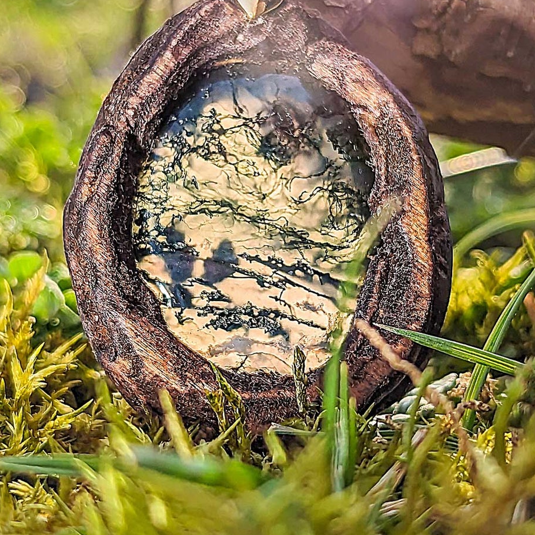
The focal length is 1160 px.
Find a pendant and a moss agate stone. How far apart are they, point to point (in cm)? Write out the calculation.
Pendant: at (253, 209), depth ≈ 12.0 cm
Moss agate stone: at (253, 218), depth ≈ 12.0 cm
Gap across the image ≈ 0.1 cm
Depth gap = 12.0 − 12.0 = 0.0 cm
Straight-line distance = √(gap across the image² + depth gap²) = √(0.1² + 0.0²) = 0.1 cm
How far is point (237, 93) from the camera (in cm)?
12.0
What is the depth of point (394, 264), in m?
0.114
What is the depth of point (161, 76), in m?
0.120
